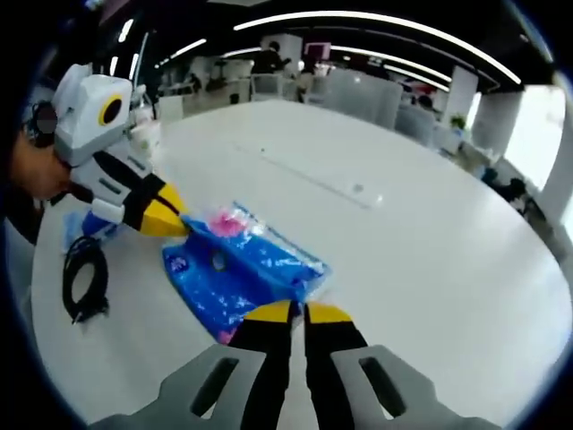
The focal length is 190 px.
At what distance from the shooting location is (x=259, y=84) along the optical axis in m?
2.016

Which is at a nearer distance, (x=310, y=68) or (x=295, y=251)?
(x=295, y=251)

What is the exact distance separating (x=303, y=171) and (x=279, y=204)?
0.095m

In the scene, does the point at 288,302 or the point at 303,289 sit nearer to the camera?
the point at 288,302

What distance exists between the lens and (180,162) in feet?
1.000

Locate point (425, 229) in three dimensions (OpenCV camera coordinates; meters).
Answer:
(0.190, 0.017, 0.230)

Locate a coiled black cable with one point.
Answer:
[85, 278]

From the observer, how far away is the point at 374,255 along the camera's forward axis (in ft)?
0.626

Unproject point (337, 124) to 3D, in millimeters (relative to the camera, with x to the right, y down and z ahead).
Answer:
(145, -319, 578)

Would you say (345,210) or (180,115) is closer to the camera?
(345,210)

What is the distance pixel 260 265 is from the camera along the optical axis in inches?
5.67

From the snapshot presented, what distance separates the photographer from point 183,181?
26.0cm

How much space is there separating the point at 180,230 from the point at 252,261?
69 mm

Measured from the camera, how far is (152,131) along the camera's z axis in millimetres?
274

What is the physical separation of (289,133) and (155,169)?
32.8 centimetres

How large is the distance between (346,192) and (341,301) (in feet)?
0.555

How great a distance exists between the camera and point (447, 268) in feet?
0.593

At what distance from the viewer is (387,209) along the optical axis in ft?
0.835
